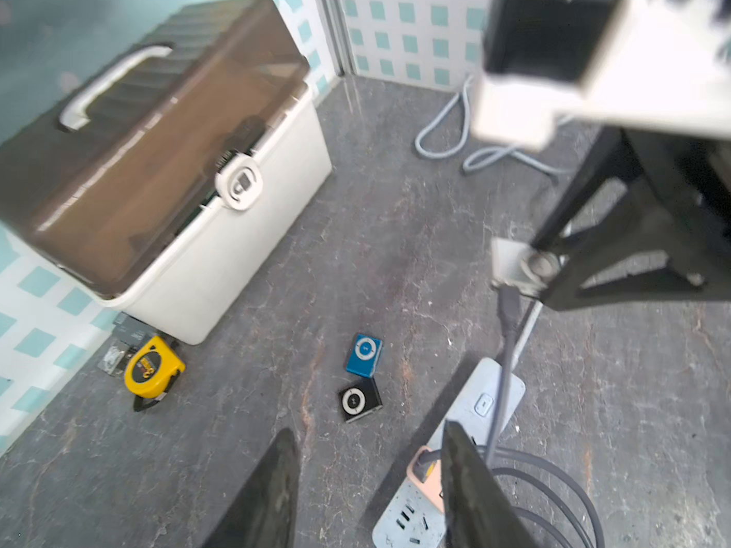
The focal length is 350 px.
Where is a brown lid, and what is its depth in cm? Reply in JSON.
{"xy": [102, 176], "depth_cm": 28.2}
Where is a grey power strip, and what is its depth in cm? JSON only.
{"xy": [408, 529], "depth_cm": 27.4}
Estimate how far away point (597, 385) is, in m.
0.324
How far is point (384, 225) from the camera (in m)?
0.472
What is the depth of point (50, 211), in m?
0.266
